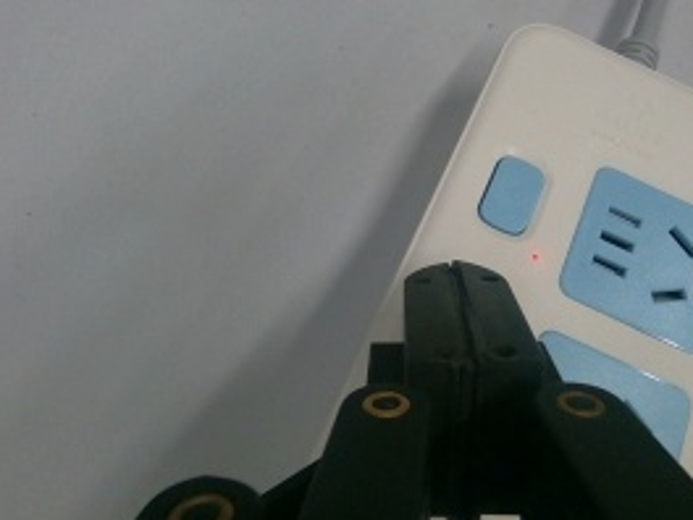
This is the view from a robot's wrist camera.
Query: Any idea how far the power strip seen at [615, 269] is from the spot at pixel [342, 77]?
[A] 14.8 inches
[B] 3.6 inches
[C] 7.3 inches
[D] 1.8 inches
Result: [B] 3.6 inches
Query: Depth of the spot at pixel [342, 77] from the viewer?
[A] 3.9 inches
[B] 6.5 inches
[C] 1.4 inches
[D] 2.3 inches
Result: [B] 6.5 inches
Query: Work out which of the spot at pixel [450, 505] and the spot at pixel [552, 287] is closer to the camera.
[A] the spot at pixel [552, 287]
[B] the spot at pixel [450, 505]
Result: [B] the spot at pixel [450, 505]
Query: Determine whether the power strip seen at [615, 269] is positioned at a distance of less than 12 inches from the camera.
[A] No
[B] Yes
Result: [B] Yes
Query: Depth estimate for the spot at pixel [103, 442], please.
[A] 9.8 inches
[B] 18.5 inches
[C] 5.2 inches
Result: [C] 5.2 inches
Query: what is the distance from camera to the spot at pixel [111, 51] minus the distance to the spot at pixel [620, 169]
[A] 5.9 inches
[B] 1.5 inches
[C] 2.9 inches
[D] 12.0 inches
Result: [B] 1.5 inches
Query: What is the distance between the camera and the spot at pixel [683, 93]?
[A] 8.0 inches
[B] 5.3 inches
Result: [B] 5.3 inches
